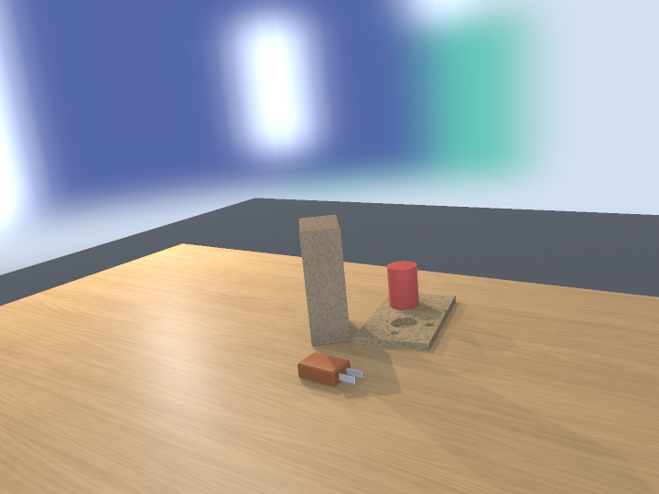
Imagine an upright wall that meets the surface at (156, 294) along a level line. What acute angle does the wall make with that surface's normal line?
0 degrees
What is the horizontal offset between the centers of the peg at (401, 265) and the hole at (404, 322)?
5.7 centimetres
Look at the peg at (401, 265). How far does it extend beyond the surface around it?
5.0 centimetres
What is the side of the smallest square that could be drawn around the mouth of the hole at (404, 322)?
3.0 centimetres
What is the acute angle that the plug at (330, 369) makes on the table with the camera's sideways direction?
36 degrees
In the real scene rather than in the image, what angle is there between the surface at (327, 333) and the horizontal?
90 degrees
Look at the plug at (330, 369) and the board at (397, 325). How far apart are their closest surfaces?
5.9 centimetres
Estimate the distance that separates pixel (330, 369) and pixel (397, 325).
15.0 centimetres
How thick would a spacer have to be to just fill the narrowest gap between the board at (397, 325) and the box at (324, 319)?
0.5 centimetres
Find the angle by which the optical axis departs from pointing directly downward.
75 degrees
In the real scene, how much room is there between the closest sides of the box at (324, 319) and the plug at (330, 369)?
5.1 centimetres
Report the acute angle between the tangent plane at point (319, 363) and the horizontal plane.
2 degrees
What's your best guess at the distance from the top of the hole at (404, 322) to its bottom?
0.7 centimetres
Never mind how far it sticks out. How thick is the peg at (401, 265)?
3.6 centimetres
